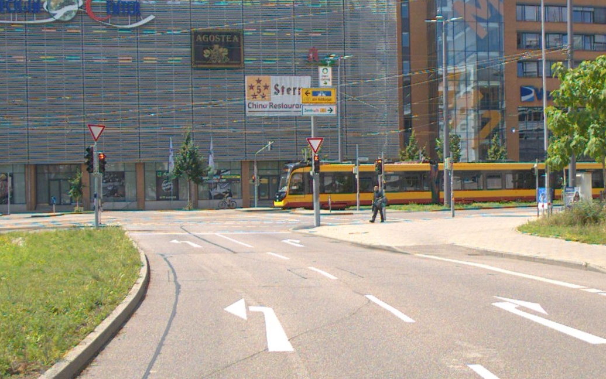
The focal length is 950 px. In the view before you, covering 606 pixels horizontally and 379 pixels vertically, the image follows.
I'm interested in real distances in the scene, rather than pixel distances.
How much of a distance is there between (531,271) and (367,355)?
10.9 m

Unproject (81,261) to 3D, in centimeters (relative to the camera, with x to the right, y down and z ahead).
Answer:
(-491, 153, 2133)

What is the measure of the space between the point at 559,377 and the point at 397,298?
21.1ft

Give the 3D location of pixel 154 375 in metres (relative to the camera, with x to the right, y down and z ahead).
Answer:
(-1.27, 1.53, 8.25)

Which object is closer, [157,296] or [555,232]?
[157,296]

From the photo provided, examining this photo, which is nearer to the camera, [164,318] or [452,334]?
[452,334]

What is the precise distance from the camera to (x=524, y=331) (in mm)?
10538

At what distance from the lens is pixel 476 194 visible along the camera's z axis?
76.1 metres

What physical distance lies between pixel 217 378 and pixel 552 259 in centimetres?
1457

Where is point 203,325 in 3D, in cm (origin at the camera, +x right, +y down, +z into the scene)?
(-119, 156, 1140)

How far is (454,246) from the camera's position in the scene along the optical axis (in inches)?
1077

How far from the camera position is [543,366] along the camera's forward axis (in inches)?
327

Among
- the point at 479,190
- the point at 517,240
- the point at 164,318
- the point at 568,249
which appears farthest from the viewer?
the point at 479,190

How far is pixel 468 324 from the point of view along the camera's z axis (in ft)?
36.7

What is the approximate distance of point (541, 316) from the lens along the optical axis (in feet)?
39.4

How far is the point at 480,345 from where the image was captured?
9637 mm

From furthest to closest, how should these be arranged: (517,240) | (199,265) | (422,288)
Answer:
(517,240) → (199,265) → (422,288)

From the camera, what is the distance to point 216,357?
358 inches

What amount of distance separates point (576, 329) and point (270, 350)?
3.65 metres

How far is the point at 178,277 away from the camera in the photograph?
1831 cm

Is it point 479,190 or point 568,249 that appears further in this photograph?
point 479,190

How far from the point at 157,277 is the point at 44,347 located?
9769mm

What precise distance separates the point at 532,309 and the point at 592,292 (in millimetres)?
2645
